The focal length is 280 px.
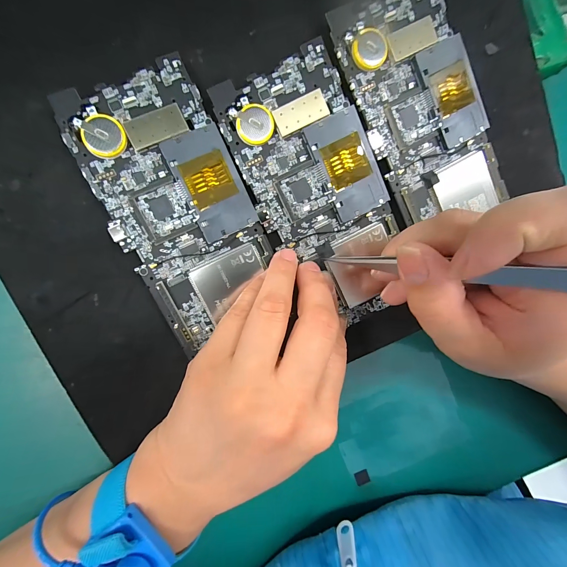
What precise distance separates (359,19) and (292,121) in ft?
0.22

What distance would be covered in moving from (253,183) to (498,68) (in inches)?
6.94

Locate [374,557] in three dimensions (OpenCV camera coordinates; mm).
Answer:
(53, 160, 164)

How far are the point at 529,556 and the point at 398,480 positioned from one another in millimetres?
74

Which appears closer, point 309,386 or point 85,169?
point 309,386

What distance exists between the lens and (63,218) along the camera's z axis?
6.04 inches

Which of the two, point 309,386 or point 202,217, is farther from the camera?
point 202,217

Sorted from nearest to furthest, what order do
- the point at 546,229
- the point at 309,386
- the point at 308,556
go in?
1. the point at 546,229
2. the point at 309,386
3. the point at 308,556

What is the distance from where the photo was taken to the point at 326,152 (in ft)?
0.53

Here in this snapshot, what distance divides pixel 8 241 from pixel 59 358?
6.7 centimetres

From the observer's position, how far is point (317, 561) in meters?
0.17

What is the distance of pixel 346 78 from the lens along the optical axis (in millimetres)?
160

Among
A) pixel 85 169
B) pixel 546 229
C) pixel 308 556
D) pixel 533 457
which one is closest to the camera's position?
pixel 546 229

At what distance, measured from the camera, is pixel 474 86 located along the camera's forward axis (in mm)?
170

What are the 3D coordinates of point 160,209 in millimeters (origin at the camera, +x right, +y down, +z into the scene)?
(-68, -41, 155)

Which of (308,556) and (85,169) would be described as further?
(308,556)

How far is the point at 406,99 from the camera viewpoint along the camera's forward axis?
6.61 inches

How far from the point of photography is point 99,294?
15.9 centimetres

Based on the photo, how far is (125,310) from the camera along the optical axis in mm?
163

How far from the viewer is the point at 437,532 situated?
176 millimetres

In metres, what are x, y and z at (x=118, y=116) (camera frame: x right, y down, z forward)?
(-0.084, -0.085, 0.144)

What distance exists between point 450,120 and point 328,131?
7.8cm

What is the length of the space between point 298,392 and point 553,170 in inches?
9.22
